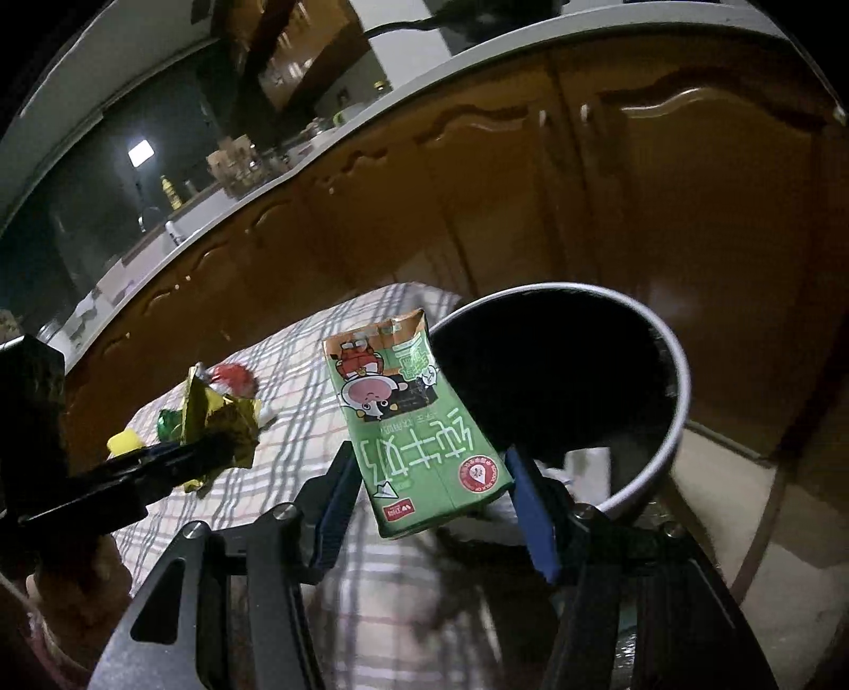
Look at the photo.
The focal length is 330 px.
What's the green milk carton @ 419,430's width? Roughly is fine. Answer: 0.04 m
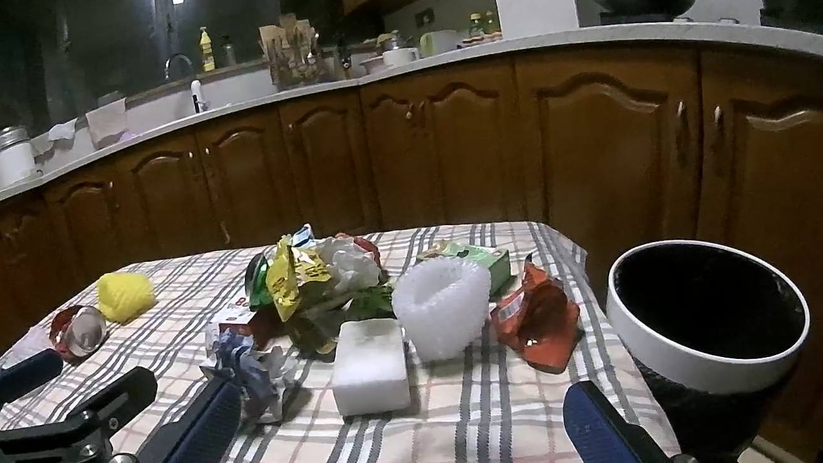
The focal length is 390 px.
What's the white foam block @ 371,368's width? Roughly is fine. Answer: 0.05 m
